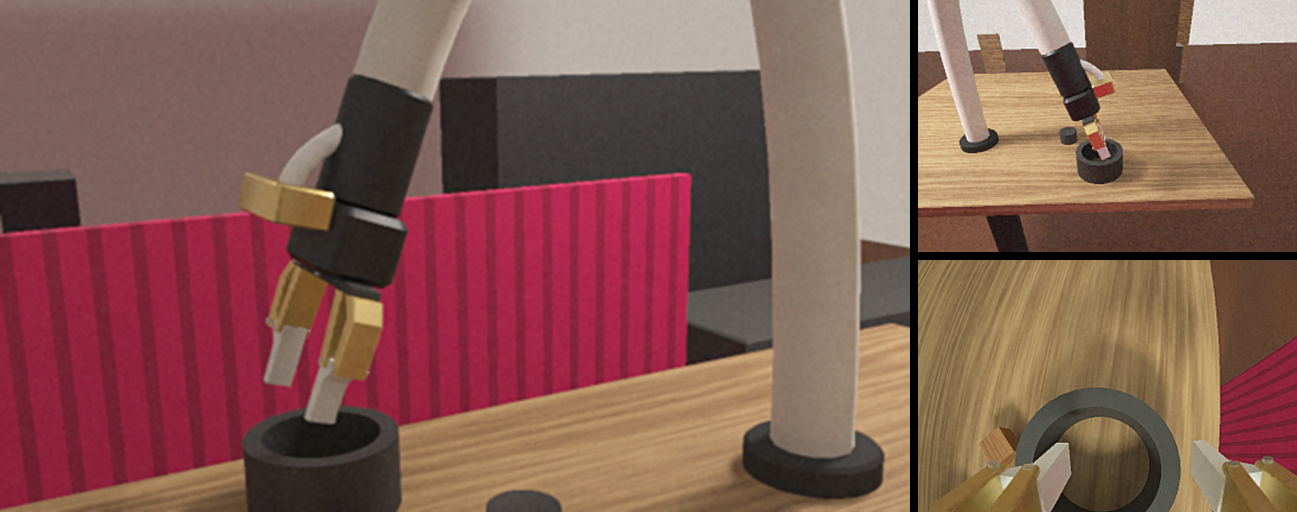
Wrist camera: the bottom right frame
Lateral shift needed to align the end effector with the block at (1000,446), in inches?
Left by 3.7 inches
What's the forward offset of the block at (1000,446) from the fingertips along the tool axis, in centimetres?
About 3.6 centimetres
